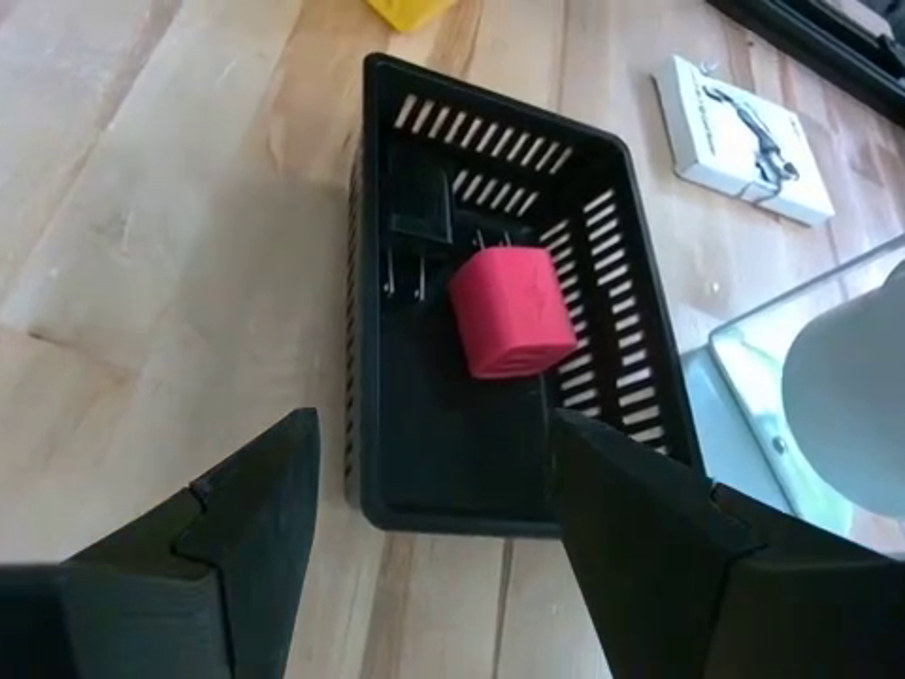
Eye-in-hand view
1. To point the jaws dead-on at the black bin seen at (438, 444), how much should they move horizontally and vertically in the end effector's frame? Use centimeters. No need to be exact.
Right: 1 cm, then down: 5 cm.
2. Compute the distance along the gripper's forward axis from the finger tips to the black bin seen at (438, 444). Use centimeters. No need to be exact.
9 cm.
